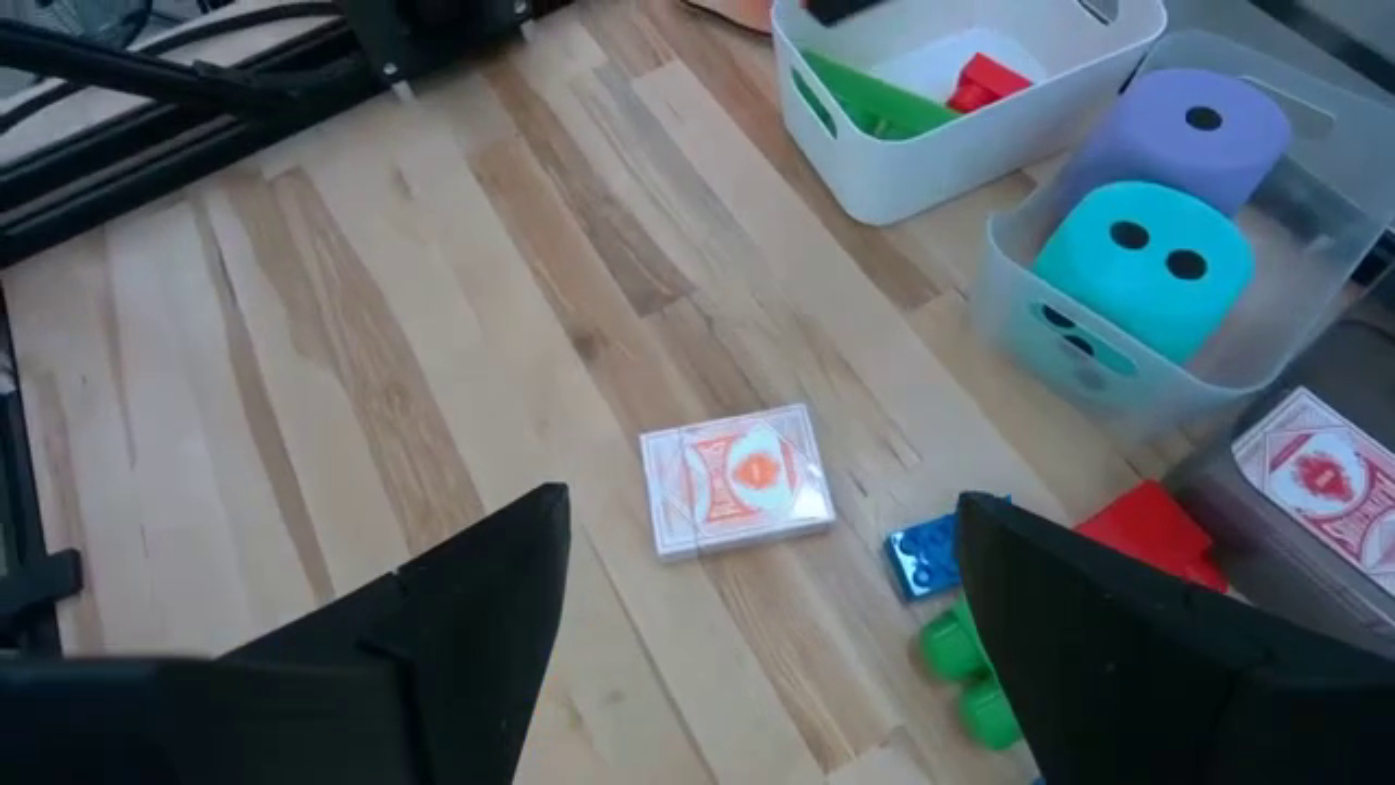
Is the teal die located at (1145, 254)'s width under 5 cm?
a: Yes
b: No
b
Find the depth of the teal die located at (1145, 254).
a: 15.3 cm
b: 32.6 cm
b
